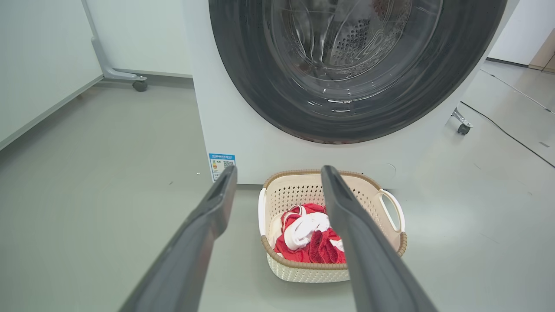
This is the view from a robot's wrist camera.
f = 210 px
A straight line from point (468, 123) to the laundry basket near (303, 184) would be 43.8 inches long.
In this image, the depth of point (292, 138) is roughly 21.3 inches.
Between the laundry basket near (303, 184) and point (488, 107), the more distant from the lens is point (488, 107).
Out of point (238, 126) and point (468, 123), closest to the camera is point (238, 126).
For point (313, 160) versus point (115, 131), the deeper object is point (115, 131).
